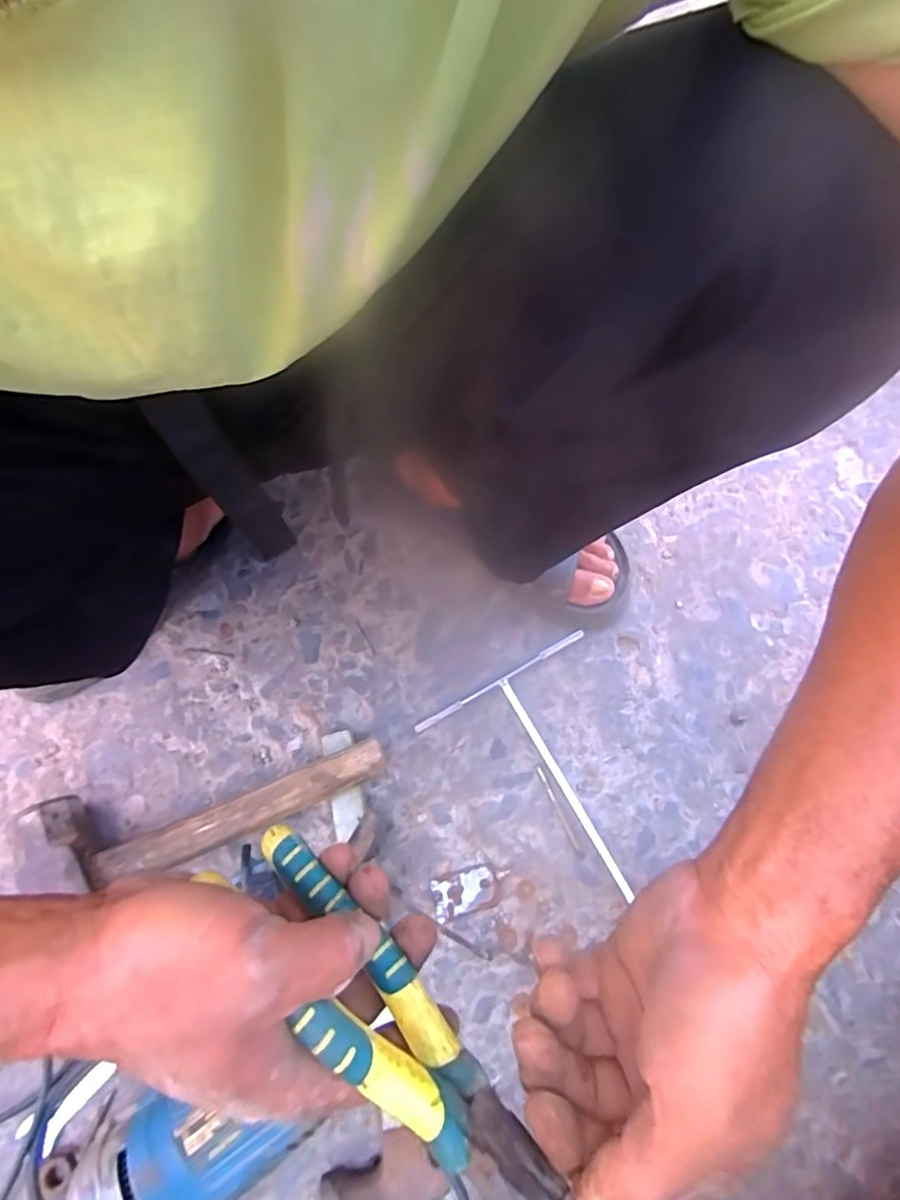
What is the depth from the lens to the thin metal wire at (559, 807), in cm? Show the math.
Edges: (537, 764), (582, 858)
Real size parallel to the image plane ≈ 9.0 cm
Size in the image = √((582 − 537)² + (858 − 764)²) = 104 px
Focal length ≈ 580 px
Distance from the camera = focal length × real size ÷ size in the image = 580 × 9.0 ÷ 104 = 50.2 cm
